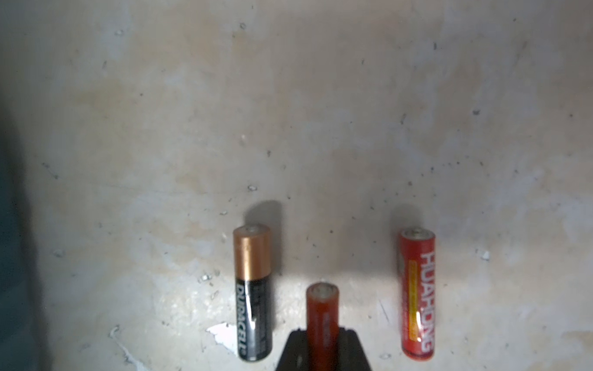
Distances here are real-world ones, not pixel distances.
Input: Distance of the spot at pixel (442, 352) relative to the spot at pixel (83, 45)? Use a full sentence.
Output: The Euclidean distance from the spot at pixel (83, 45) to the spot at pixel (442, 352) measures 18.3 cm.
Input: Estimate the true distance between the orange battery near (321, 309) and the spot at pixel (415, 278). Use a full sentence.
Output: The vector from the orange battery near (321, 309) to the spot at pixel (415, 278) has a length of 4.7 cm.
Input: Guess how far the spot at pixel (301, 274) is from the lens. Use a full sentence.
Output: From the lens, the spot at pixel (301, 274) is about 12.1 cm away.
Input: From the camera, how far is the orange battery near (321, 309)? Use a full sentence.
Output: The distance from the camera to the orange battery near (321, 309) is 8.1 cm.
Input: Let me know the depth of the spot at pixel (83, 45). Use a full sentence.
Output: The distance between the lens and the spot at pixel (83, 45) is 10.7 cm.
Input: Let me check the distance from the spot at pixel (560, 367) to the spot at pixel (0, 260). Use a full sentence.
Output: The spot at pixel (0, 260) lies at a distance from the spot at pixel (560, 367) of about 22.4 cm.
